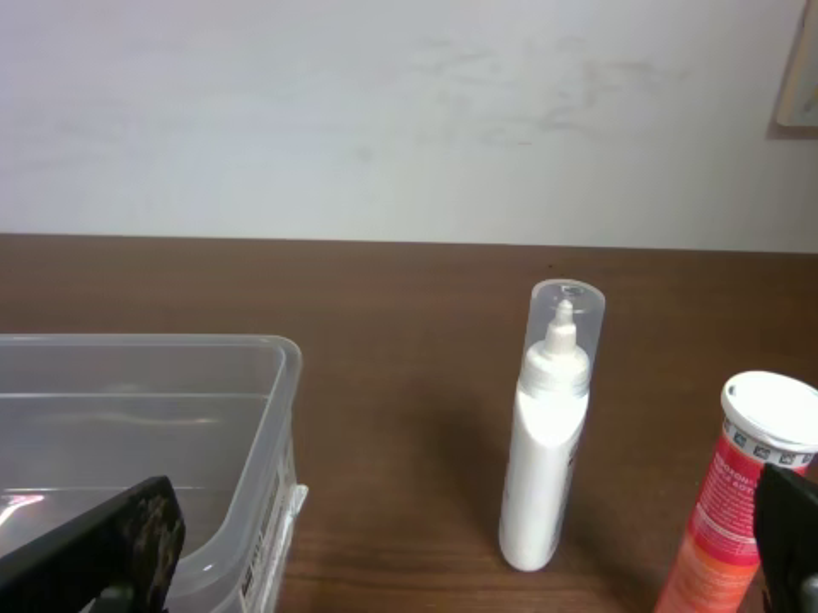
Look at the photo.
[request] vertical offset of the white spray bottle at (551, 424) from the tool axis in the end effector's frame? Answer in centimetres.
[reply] Shift 6.7 centimetres down.
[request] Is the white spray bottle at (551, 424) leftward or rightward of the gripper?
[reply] Easy: right.
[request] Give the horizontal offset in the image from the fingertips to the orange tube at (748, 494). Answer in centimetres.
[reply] Looks like 4.9 centimetres right.
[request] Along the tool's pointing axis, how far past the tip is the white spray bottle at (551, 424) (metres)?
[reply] Approx. 0.114 metres.
